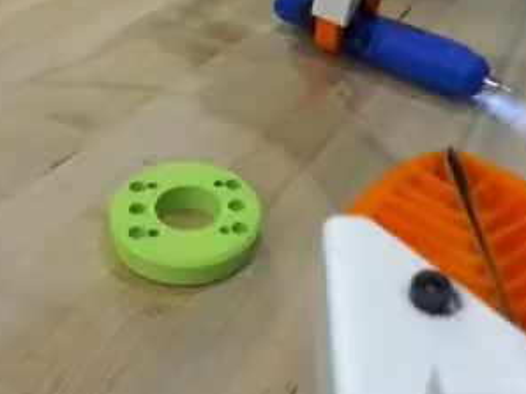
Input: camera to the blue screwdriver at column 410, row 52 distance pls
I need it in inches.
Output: I'd say 21.7 inches.
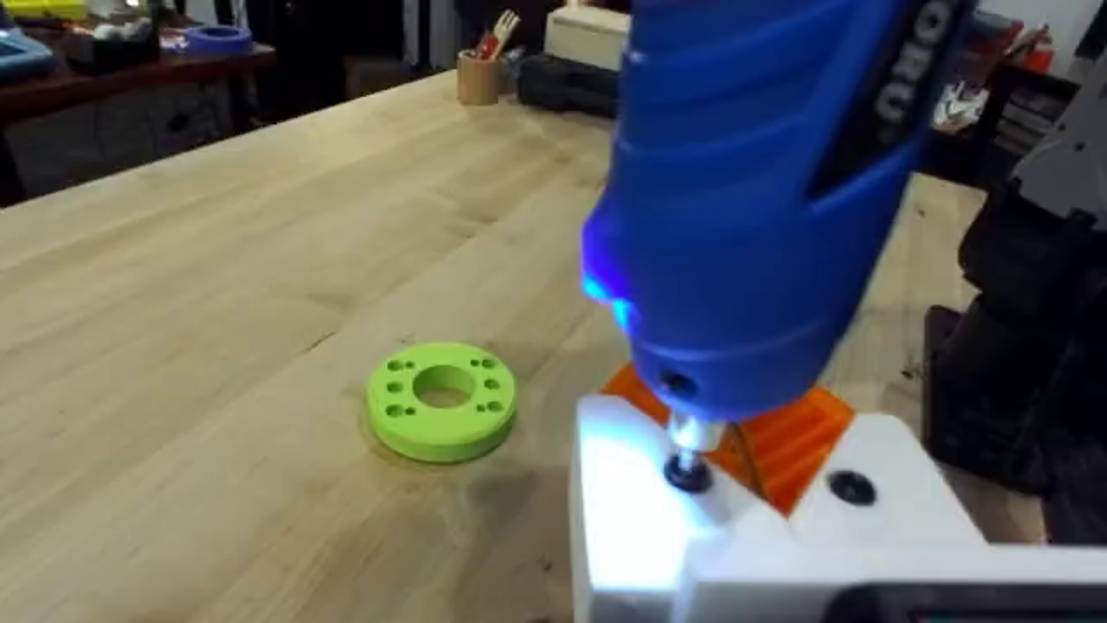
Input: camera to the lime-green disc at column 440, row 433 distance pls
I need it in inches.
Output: I'd say 13.7 inches.
